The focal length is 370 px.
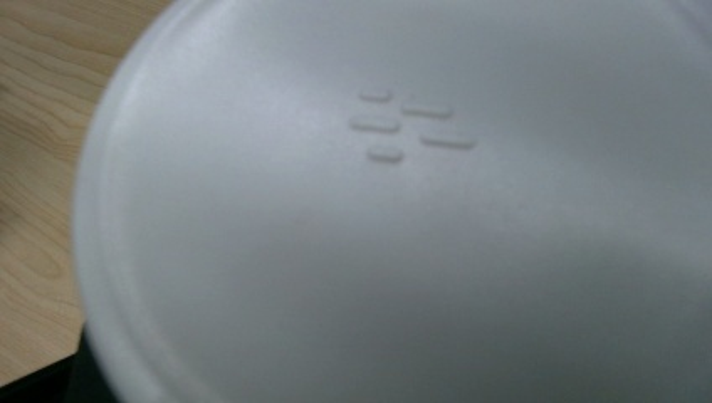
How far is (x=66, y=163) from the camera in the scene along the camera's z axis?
0.517 feet

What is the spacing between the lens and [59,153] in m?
0.16

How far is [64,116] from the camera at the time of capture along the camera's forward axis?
6.47 inches

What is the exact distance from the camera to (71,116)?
16.4cm

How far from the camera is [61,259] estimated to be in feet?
0.48
